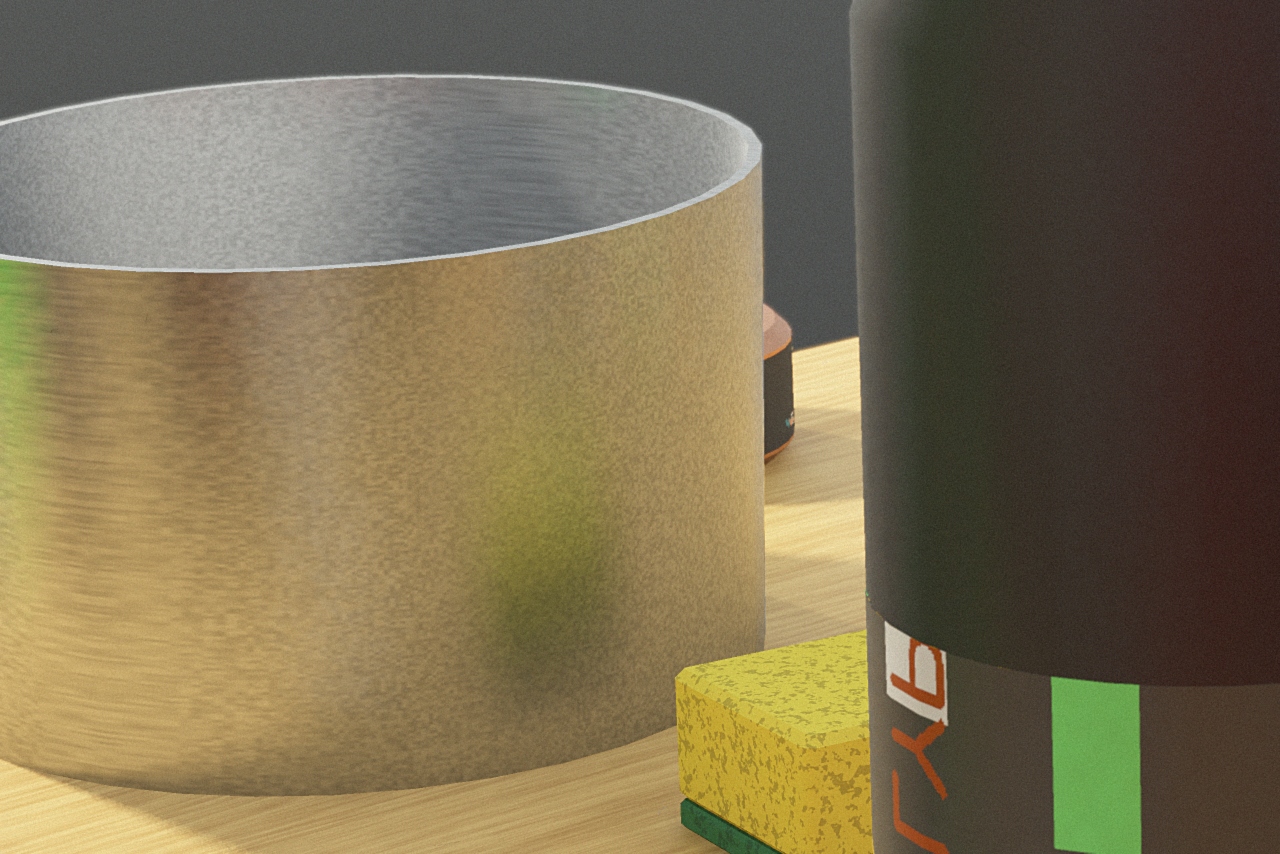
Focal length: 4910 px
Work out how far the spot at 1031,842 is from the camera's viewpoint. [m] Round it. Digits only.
0.62
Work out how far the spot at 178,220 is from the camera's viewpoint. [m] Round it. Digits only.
1.19
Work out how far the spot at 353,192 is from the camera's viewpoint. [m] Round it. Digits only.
1.20
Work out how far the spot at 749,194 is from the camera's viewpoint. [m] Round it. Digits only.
1.08
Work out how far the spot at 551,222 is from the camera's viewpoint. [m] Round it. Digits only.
1.19
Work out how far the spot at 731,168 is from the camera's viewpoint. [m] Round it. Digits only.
1.13
